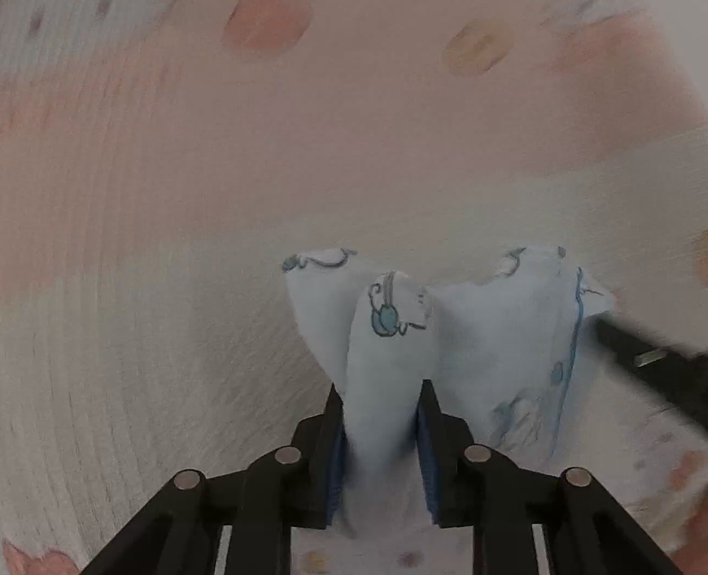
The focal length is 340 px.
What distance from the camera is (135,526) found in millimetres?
49

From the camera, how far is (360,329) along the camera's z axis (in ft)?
0.319

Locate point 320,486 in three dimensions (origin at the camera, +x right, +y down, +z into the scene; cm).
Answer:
(-0.9, 4.7, 6.9)

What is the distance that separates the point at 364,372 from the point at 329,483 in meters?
0.034

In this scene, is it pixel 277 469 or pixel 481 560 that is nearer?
pixel 481 560

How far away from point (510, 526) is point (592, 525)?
2.0 cm

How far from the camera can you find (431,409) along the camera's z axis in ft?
0.309

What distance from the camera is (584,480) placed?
57mm

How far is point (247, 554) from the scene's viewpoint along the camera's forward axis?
4.6 centimetres

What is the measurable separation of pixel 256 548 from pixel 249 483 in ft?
0.065

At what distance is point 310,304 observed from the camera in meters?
0.105

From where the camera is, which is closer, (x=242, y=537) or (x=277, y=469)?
(x=242, y=537)

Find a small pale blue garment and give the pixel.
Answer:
(496, 335)

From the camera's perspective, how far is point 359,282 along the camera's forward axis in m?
0.107

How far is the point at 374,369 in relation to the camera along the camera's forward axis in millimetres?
97

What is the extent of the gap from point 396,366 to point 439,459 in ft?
0.104

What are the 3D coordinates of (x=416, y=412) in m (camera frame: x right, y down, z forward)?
(0.020, 0.040, 0.101)

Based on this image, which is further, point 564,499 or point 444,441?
point 444,441
